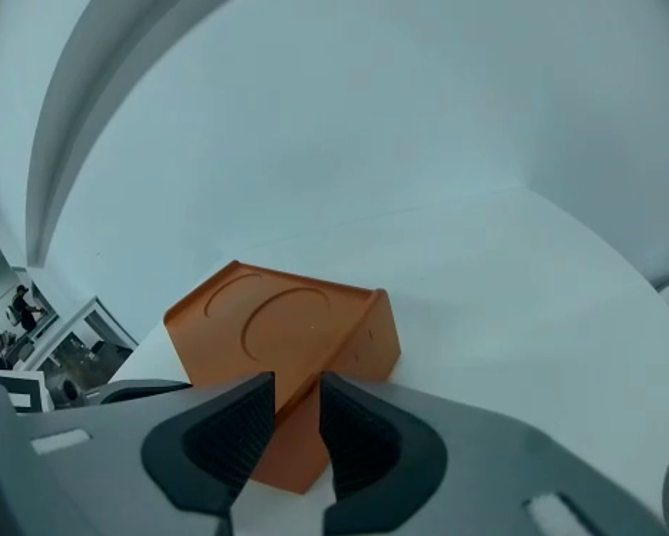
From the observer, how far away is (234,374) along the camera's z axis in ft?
0.422

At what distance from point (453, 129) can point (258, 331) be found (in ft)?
1.498

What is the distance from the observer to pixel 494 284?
0.747 feet

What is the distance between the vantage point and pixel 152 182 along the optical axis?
0.479 metres

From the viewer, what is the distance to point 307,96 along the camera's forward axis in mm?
346

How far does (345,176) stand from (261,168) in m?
0.188

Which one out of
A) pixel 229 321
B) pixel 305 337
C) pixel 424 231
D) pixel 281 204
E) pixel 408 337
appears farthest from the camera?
pixel 281 204

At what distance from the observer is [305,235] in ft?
1.657

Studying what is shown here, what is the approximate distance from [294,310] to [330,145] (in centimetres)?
36.5

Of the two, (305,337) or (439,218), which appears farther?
(439,218)

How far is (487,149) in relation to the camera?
1.158ft

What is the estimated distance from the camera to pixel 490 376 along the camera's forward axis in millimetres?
157

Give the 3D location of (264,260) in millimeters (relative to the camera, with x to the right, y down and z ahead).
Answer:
(-159, -18, 474)

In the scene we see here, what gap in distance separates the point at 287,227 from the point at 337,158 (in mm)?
202

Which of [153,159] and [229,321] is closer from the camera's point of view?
[229,321]

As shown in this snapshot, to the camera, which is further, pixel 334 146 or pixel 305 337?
pixel 334 146

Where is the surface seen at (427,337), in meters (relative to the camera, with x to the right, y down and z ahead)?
(0.095, 0.069, 0.209)

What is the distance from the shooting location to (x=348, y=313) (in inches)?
5.69

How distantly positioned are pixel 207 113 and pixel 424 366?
23.42 inches

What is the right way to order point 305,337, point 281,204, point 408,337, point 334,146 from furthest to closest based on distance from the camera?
1. point 281,204
2. point 334,146
3. point 408,337
4. point 305,337

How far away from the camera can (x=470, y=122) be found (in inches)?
13.08

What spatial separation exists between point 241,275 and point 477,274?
28.6 cm

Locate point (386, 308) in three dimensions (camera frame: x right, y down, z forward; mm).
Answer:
(37, 29, 152)
